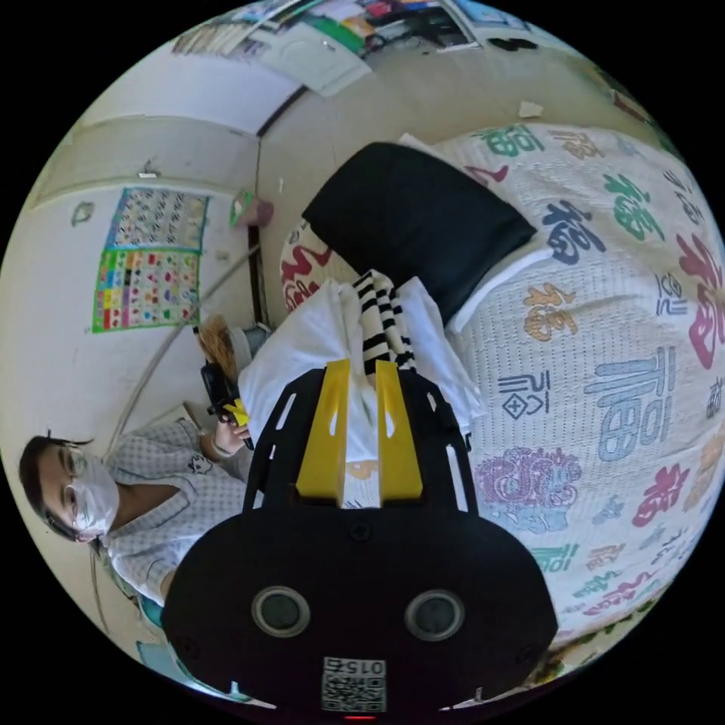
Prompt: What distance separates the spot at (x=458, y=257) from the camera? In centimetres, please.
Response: Estimated at 16.7 cm.

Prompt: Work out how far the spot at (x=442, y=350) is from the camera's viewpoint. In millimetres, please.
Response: Approximately 170 mm.

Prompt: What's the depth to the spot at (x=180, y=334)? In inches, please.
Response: It's roughly 33.1 in from the lens.

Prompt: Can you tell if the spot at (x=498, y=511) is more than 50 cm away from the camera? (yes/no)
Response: No

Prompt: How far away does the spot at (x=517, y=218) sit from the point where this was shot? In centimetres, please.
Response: 13.2 cm from the camera.

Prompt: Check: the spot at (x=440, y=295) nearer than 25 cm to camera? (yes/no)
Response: Yes

